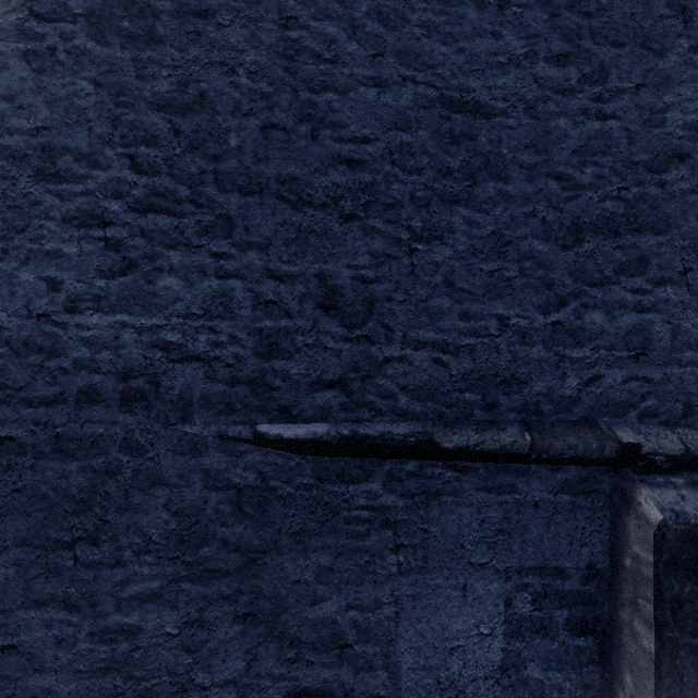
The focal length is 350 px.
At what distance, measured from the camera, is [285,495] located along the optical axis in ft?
7.03

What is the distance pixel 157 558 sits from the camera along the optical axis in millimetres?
2057

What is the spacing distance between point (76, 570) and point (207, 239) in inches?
82.2

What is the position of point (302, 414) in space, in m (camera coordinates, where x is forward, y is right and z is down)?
(2.18, -0.29, 0.41)

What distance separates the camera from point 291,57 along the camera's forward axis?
90.6 inches

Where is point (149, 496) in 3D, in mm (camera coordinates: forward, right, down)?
(2072, -1182, 877)

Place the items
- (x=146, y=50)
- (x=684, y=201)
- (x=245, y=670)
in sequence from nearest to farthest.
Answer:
1. (x=245, y=670)
2. (x=146, y=50)
3. (x=684, y=201)

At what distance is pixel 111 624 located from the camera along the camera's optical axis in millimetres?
2014

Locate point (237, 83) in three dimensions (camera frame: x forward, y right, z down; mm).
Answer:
(2258, -723, -1718)

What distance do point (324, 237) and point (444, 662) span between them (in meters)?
2.77

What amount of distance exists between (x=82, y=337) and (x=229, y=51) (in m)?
2.04

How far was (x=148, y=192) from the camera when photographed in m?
2.17

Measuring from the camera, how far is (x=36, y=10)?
2176 millimetres

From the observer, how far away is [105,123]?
217 cm

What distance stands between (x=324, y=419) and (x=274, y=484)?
50cm

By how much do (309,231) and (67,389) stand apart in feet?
5.69

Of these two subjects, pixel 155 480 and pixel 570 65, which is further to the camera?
pixel 570 65

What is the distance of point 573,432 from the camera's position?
7.34 feet

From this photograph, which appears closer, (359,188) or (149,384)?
(149,384)

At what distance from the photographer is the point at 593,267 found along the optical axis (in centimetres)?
239

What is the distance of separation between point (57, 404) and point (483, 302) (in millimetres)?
2696

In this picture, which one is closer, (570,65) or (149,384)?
(149,384)

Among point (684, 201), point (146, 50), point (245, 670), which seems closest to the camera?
point (245, 670)
